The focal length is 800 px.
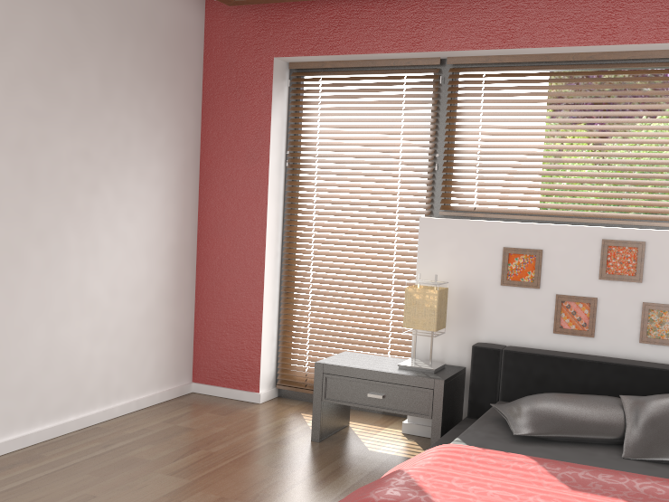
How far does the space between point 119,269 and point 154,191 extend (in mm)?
524

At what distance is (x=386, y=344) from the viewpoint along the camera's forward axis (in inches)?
188

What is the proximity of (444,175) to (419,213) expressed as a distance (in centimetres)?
25

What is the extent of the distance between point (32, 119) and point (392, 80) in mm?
2064

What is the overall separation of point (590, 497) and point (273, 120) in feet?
10.0

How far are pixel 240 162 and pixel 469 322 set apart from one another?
5.68ft

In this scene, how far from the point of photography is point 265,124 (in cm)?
486

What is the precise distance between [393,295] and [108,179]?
175cm

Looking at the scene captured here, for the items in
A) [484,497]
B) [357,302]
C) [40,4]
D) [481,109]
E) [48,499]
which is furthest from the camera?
[357,302]

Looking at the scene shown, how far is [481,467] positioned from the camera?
2.84 metres

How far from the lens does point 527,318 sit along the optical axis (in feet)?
13.6

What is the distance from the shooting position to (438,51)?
4.41 metres

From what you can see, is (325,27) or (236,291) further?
(236,291)

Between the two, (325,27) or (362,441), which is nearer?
(362,441)

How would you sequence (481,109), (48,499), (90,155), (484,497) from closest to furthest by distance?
(484,497) → (48,499) → (90,155) → (481,109)

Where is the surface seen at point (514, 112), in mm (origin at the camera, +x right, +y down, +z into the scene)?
(987, -756, 4438)

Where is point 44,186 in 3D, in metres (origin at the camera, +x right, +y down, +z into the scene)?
(-1.40, -0.31, 3.88)

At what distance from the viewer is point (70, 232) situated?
13.3 feet

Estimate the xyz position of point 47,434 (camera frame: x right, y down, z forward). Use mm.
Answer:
(-1436, 918, 3958)

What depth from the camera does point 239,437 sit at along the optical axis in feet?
13.7

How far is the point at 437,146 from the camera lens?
4.64 meters

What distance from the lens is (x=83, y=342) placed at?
13.7ft

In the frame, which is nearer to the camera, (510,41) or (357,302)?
(510,41)
